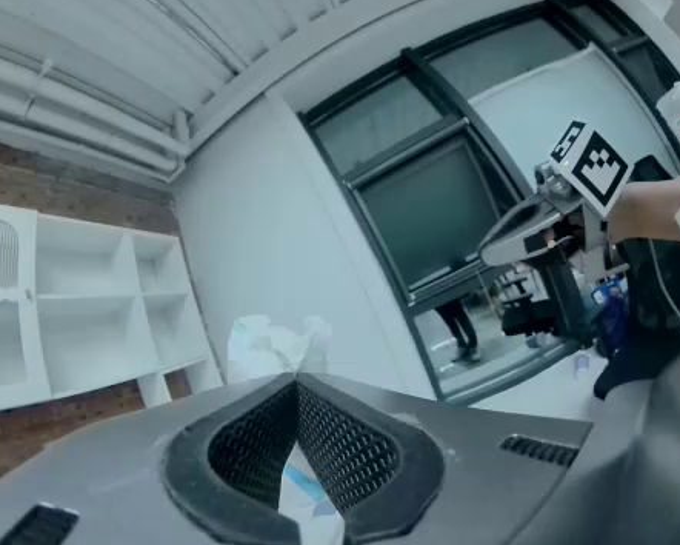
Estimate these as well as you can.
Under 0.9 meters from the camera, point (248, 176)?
No
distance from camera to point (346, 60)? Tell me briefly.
About 1.24 meters.
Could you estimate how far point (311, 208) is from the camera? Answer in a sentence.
I'd estimate 1.22 meters.
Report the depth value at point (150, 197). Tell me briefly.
Approximately 1.28 meters.
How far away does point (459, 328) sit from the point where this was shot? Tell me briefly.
Somewhere near 1.40 meters.
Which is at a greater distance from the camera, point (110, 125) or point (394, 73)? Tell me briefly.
Farther: point (394, 73)
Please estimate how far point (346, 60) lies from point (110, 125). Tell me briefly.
About 1.58 meters, straight-line.
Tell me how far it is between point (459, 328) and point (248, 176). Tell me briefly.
Somewhere around 1.62 meters.
